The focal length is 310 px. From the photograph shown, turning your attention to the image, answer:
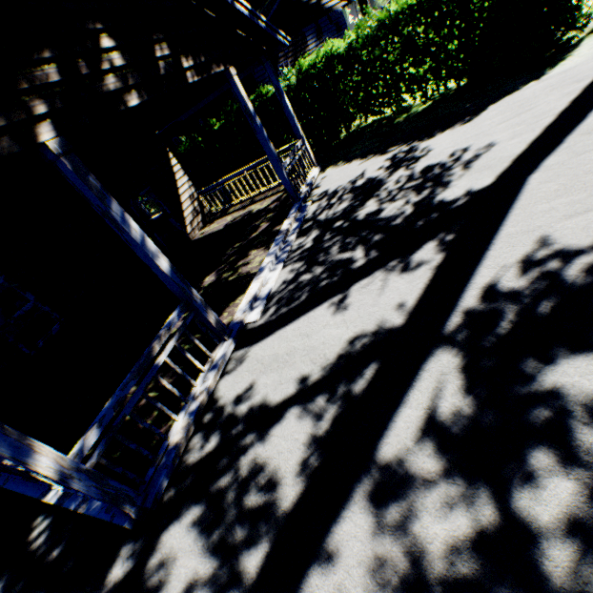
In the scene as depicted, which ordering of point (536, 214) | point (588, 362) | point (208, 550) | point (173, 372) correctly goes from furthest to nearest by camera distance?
point (173, 372) > point (536, 214) > point (208, 550) > point (588, 362)

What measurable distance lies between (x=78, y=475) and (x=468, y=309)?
4473 millimetres

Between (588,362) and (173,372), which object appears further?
(173,372)

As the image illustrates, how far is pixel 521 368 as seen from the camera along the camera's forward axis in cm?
281

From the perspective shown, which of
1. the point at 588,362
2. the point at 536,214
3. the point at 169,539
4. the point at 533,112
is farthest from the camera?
the point at 533,112

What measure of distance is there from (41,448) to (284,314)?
135 inches

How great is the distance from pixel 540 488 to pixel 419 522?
0.88m

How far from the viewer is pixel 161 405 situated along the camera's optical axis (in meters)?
3.97

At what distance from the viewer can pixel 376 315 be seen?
418 centimetres

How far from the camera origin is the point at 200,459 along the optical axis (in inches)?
150

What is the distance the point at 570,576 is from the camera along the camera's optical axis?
1.84m

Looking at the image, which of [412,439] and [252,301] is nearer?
[412,439]

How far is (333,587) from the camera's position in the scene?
231 centimetres

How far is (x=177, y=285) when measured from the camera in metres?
4.46

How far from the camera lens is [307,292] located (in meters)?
5.38

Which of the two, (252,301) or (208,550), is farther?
(252,301)

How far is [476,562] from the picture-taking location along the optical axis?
2065 millimetres

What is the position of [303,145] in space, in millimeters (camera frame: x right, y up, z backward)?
(230, 4929, -9911)

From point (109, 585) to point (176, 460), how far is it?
4.02 feet

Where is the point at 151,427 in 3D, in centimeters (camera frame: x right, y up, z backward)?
(-181, -163, -380)

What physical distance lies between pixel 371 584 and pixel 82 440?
117 inches

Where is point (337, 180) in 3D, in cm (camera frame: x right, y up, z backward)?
(121, 338, -889)

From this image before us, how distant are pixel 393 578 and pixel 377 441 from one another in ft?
3.18
